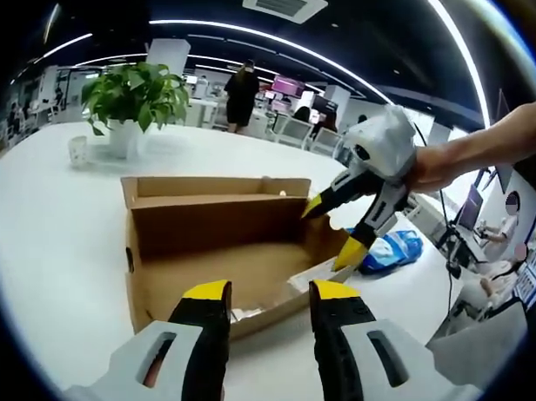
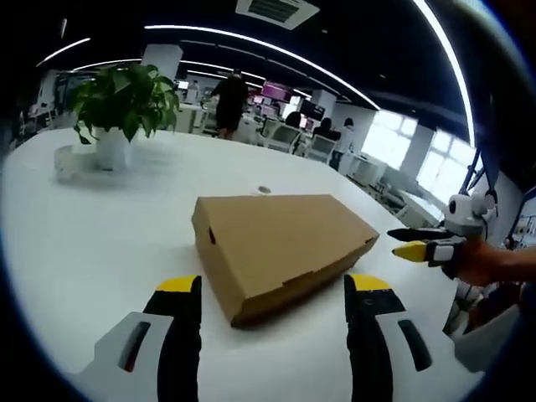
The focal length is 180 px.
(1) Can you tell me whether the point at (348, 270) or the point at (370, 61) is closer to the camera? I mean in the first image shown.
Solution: the point at (348, 270)
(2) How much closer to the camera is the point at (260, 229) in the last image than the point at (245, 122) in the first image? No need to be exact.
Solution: 256 cm
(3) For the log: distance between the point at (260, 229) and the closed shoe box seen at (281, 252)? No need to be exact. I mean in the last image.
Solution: 4 cm
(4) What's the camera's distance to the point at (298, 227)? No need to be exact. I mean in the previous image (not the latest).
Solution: 35 cm
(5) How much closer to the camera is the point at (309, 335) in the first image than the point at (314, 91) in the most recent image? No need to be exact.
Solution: 585 cm
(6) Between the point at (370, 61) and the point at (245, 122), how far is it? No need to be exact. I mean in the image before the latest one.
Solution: 344 cm
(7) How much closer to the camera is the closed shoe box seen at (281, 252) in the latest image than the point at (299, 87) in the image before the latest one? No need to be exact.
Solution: 282 cm
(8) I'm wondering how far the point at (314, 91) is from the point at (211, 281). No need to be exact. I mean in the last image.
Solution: 751 cm
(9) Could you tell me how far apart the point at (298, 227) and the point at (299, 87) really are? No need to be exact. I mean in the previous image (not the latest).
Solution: 351 cm
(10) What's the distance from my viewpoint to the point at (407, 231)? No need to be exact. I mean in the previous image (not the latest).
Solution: 43 cm
